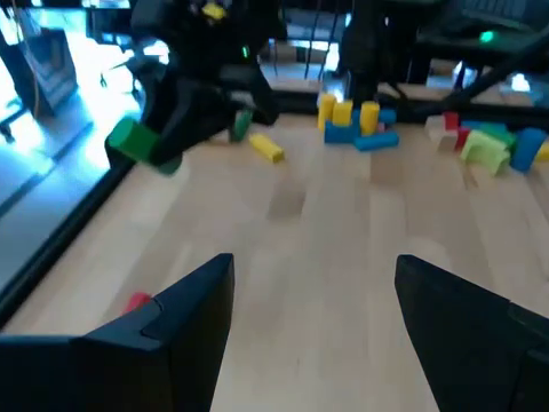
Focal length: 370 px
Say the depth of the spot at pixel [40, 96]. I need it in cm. The camera is 253.0 cm from the spot at pixel [40, 96].
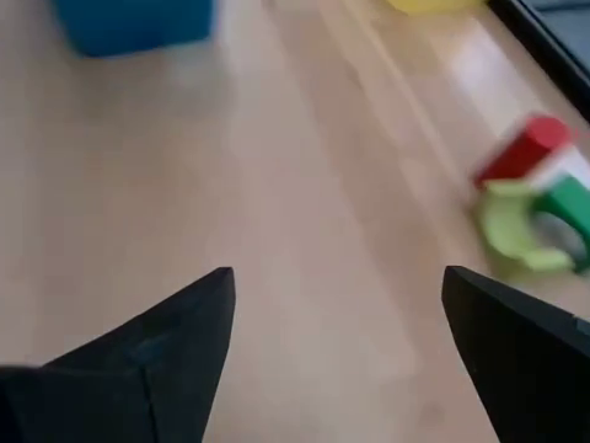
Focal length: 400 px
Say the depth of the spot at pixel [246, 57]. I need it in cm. The camera is 32.4 cm from the spot at pixel [246, 57].
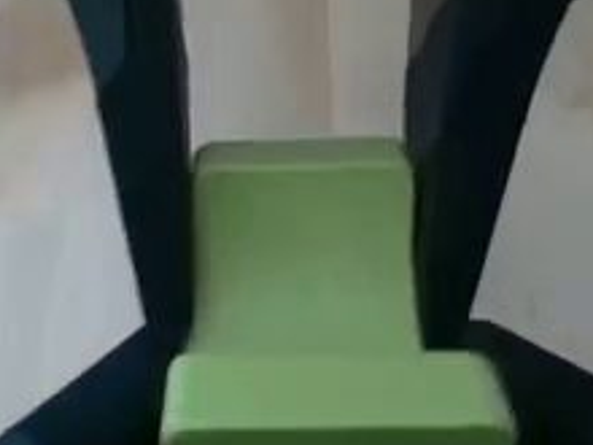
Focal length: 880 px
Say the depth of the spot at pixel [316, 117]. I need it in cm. The camera is 32.0 cm from the spot at pixel [316, 117].
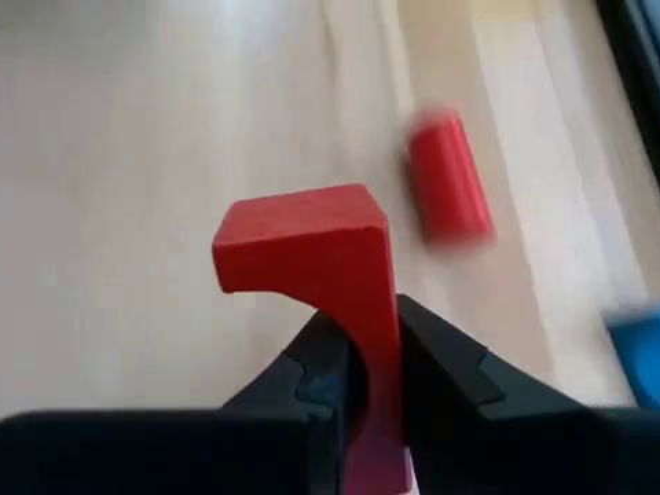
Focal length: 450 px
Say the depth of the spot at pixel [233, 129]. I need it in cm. The camera is 22.2 cm from the spot at pixel [233, 129].
